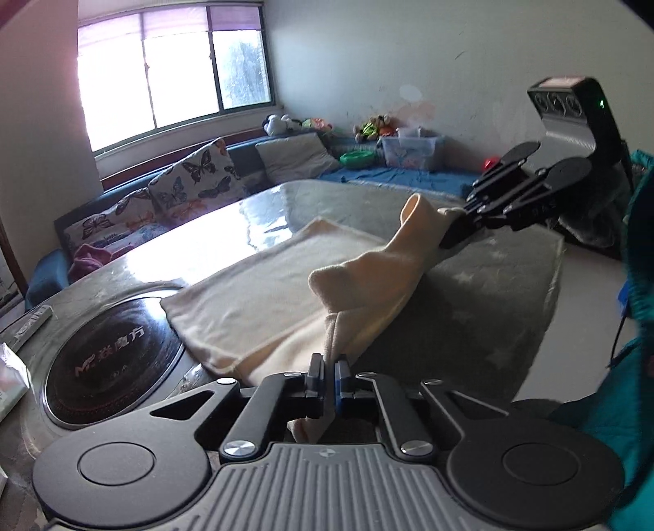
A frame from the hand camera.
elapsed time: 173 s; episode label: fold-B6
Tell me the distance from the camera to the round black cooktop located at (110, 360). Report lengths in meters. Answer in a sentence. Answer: It's roughly 0.28 m from the lens.
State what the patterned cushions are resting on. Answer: The blue sofa
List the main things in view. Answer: A cream cloth, a table with a dark round plate, a grey table cover, a sofa with cushions, soft toys, a plastic tub, a window and robotic grippers are in view.
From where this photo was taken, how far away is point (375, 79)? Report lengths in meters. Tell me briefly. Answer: Approximately 2.08 m.
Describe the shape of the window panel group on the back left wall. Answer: The window is roughly rectangular and divided into upright panes.
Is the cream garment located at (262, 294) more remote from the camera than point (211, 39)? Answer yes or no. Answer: no
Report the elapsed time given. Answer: 173 s
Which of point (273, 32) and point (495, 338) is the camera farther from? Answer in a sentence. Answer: Point (273, 32) is more distant.
